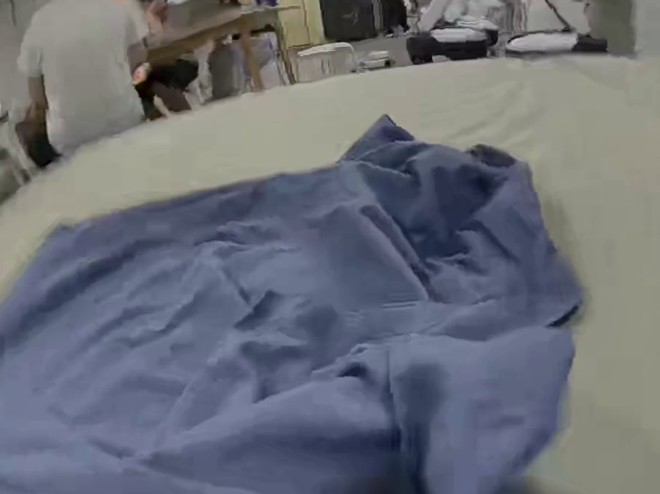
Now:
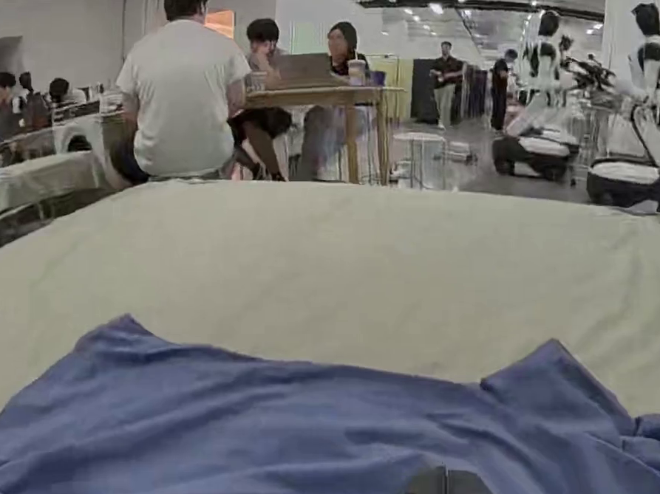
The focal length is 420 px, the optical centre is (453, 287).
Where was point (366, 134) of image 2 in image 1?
[273, 62]
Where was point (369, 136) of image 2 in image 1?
[277, 64]
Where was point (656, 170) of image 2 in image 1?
[573, 36]
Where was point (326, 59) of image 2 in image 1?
out of view
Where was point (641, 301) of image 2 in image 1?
[511, 111]
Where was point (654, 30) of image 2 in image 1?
out of view
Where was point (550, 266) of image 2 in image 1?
[421, 103]
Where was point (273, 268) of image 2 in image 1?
[161, 170]
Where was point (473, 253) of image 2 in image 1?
[346, 110]
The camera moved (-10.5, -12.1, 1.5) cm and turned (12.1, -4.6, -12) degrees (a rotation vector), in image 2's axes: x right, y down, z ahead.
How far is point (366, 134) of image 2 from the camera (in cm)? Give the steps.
Same point in image 1: (273, 62)
Lens distortion: too large to triangulate
Depth ≈ 266.9 cm
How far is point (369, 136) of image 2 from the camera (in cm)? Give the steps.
Same point in image 1: (277, 64)
Lens distortion: too large to triangulate
Depth ≈ 263.1 cm
